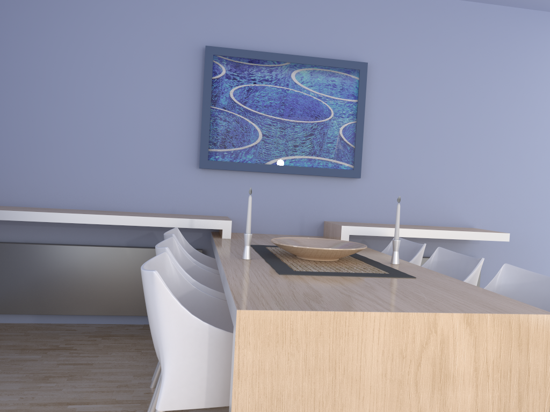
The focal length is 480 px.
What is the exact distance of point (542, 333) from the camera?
1484 mm

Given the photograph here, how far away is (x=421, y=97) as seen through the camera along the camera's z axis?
3.86 meters

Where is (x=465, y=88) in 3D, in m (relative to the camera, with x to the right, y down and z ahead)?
(1.57, -0.97, 3.92)

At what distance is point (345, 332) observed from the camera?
138 cm

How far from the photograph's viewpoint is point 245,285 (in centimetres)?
166

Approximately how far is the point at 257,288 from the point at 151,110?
7.57 ft

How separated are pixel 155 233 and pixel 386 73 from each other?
220 centimetres

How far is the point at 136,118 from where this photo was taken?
3.51 metres

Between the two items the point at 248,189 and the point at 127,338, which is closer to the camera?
the point at 127,338

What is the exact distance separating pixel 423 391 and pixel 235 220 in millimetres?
2396

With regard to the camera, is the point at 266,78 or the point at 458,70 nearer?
the point at 266,78

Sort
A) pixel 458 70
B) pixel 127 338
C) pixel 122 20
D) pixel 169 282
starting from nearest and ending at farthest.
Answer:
pixel 169 282, pixel 127 338, pixel 122 20, pixel 458 70

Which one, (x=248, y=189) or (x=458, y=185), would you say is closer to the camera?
(x=248, y=189)

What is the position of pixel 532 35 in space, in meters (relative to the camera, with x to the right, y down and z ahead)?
(2.16, -1.43, 4.00)

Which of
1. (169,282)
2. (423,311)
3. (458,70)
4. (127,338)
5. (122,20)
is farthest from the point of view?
(458,70)

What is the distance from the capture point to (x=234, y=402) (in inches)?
52.5

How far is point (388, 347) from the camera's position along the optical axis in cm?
140

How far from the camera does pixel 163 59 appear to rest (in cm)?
352

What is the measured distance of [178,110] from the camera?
11.7 ft

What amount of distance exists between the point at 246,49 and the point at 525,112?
7.87 ft

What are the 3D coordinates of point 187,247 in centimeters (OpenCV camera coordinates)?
(-56, 26, 302)

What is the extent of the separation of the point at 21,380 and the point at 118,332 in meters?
0.90

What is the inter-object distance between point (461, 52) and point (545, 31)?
0.80 m
